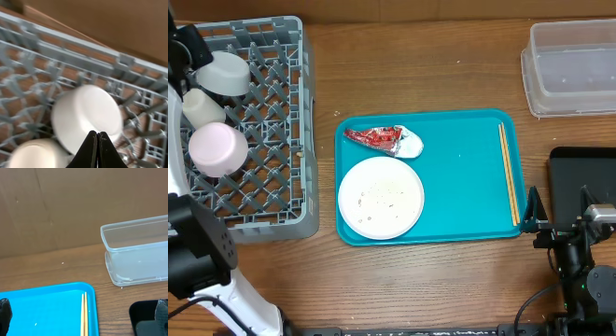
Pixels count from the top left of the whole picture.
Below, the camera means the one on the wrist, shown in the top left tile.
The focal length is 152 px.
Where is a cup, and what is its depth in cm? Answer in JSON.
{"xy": [34, 154], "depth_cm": 18.0}
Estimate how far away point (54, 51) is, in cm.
29.9
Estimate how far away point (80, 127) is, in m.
0.187
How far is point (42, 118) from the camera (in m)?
0.293
